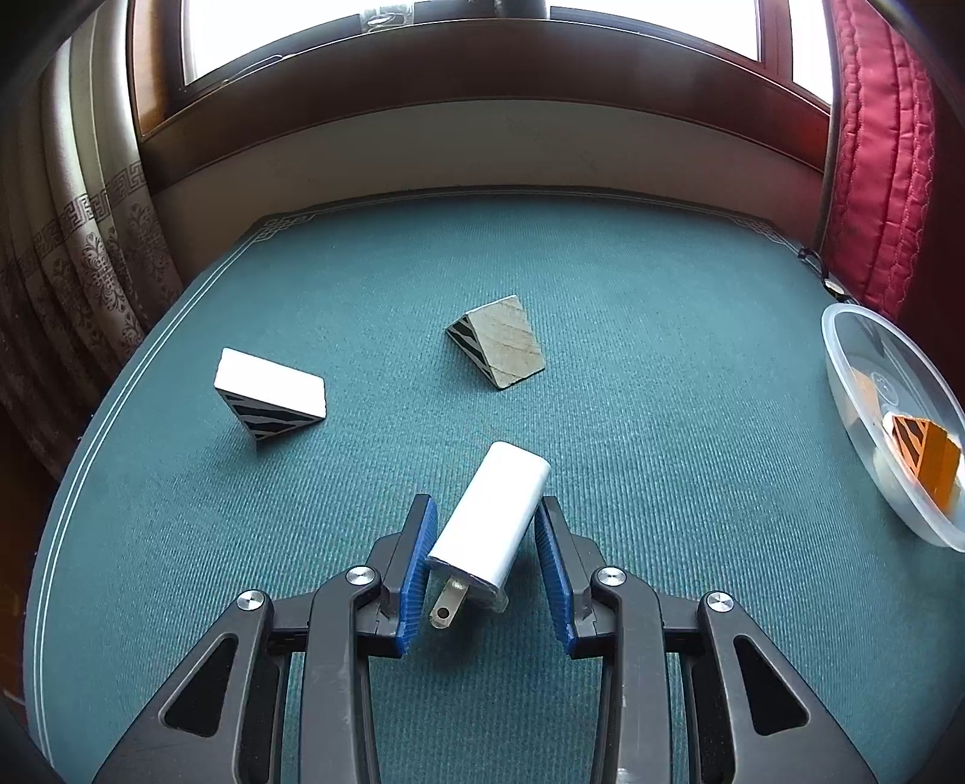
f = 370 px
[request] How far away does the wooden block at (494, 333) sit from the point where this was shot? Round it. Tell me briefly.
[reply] Roughly 18 cm.
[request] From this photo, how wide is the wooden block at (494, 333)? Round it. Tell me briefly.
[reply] It measures about 3 cm.
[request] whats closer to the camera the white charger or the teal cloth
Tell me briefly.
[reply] It looks like the white charger is nearer.
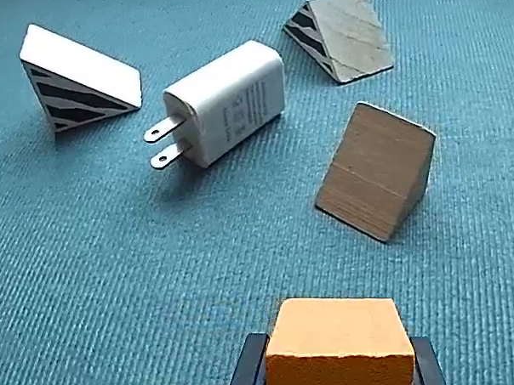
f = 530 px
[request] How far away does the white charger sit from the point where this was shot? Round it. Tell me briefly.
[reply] Roughly 18 cm.
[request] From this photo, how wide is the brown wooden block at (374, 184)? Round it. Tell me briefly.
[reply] It measures about 3 cm.
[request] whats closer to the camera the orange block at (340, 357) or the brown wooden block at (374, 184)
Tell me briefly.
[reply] It looks like the orange block is nearer.
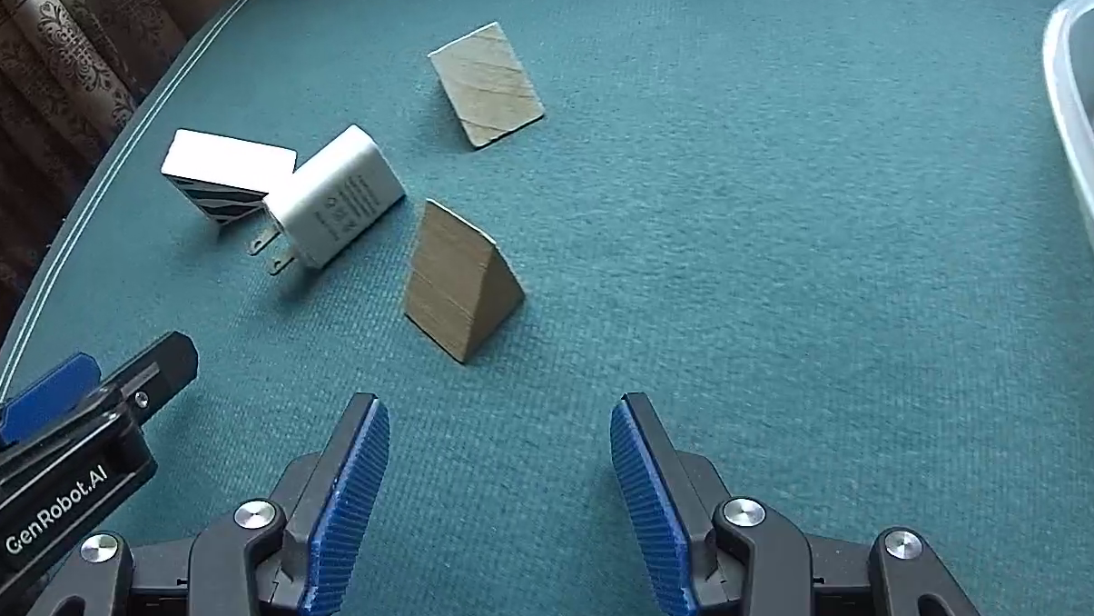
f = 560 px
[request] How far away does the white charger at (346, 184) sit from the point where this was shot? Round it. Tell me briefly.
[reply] Roughly 18 cm.
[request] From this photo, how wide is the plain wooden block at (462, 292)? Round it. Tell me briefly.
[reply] It measures about 3 cm.
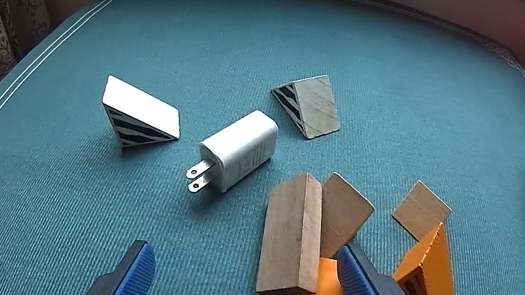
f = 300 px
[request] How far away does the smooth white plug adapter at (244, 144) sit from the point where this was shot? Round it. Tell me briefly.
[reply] Roughly 16 cm.
